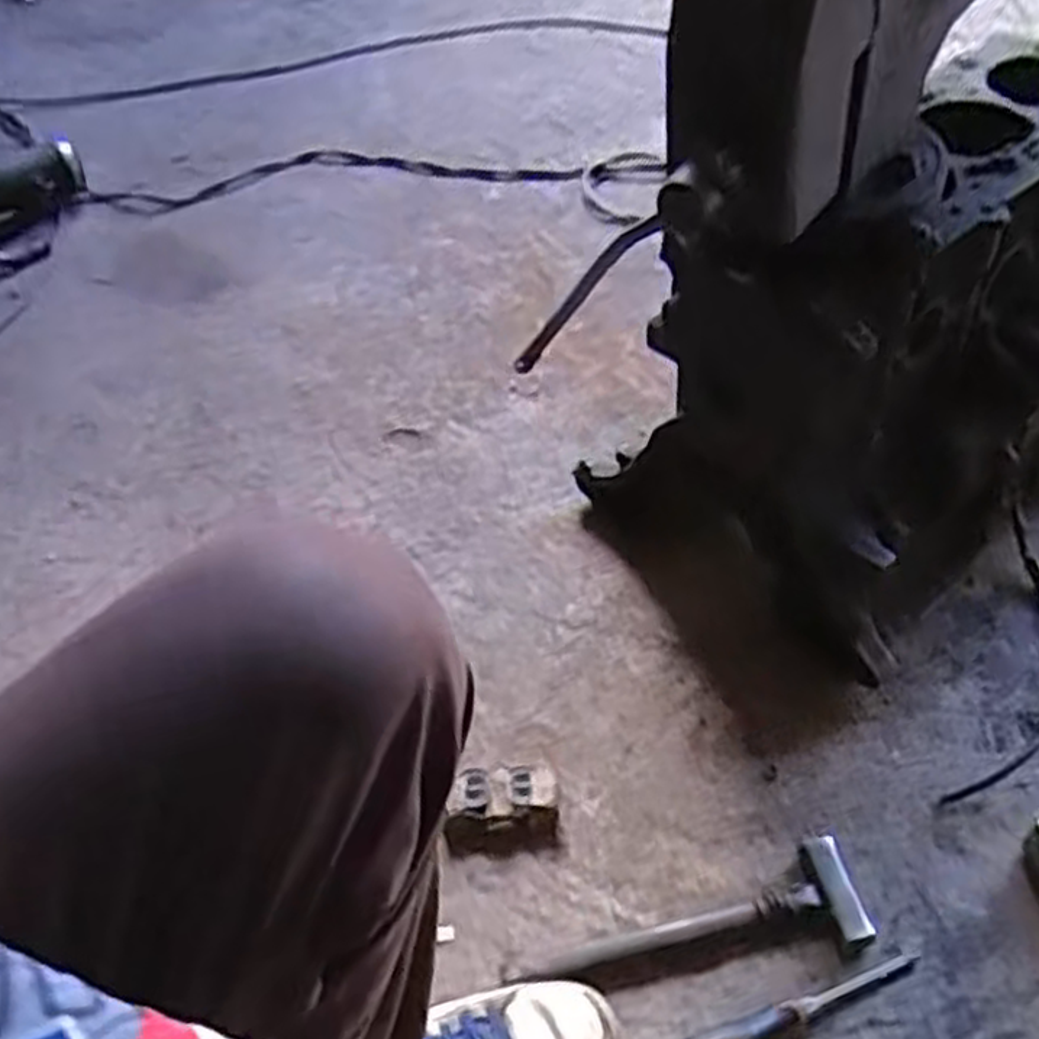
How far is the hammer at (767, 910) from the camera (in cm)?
74.4
